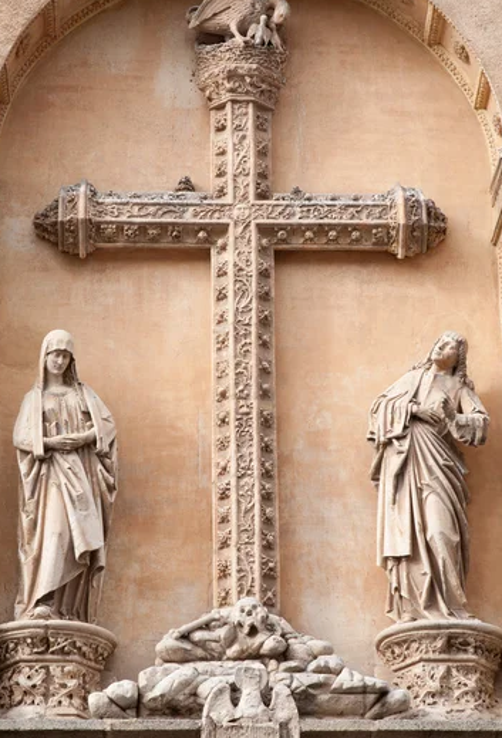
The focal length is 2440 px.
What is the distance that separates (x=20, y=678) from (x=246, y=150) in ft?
12.1

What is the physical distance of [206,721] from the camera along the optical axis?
12.9 metres

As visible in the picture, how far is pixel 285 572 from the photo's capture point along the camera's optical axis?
14.1 metres

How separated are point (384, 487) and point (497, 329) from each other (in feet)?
4.63

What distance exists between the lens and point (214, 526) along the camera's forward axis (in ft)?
46.5

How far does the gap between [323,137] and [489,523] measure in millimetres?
2742

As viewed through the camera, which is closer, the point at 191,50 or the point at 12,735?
the point at 12,735

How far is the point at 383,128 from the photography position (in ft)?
50.3

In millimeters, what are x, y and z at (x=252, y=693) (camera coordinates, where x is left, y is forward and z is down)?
(-8, 12975, 1722)

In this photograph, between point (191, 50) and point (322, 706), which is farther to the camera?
point (191, 50)

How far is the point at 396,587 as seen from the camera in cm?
1381

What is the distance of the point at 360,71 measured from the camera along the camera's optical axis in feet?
50.9

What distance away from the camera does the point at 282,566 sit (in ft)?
46.3

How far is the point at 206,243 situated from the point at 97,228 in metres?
0.68

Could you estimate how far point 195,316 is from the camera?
14.8 m

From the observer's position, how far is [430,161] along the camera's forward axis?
1527 cm

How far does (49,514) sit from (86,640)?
2.44 feet

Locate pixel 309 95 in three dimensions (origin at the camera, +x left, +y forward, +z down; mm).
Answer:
(-369, 15417, -1726)

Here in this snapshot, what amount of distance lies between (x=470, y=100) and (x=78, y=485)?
371 cm

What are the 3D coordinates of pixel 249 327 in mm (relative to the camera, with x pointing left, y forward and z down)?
(8, 14561, -246)

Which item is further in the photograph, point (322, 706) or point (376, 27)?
point (376, 27)
